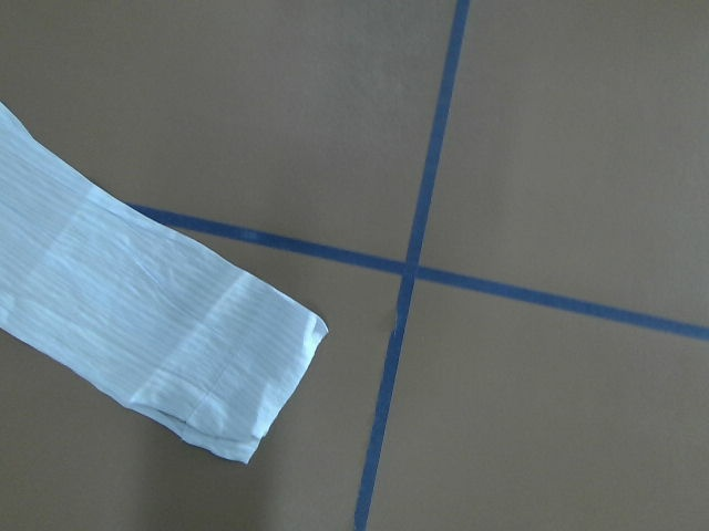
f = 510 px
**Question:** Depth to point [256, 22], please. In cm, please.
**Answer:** 38.9

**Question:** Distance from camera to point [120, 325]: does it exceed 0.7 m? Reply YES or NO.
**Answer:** NO

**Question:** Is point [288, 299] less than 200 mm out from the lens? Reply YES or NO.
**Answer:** NO

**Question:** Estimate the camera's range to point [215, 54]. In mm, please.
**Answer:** 386

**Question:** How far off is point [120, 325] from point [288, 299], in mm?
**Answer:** 120

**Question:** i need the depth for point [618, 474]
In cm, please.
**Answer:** 37.6

